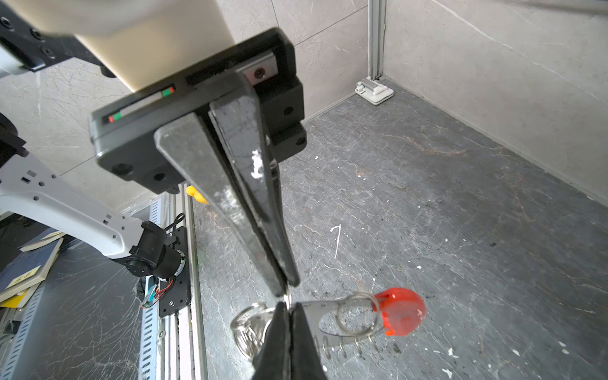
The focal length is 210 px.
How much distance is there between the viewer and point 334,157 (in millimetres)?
564

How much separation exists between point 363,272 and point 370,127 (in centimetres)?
37.1

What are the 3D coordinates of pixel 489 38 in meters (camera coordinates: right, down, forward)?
(0.380, -0.272, 0.407)

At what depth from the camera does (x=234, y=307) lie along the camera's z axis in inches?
16.70

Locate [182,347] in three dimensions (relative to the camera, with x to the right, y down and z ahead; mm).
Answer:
(-209, 284, 412)

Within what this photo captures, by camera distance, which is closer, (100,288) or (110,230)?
(110,230)

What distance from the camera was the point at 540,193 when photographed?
0.374 m

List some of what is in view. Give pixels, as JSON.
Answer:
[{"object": "silver keys", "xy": [313, 310]}, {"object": "keyring", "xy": [357, 314]}, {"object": "small white bent wire", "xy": [339, 228]}]

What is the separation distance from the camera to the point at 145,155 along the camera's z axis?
0.300ft

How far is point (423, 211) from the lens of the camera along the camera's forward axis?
0.417m

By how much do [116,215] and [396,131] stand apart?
63.4cm

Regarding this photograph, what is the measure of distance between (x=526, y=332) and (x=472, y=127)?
1.279 feet

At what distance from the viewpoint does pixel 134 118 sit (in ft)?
0.278

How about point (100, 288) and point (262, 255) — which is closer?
point (262, 255)

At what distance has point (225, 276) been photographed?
1.537ft

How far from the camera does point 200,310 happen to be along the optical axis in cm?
44.9

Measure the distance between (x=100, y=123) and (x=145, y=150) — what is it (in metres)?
0.018

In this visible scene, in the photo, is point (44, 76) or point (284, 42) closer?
point (284, 42)
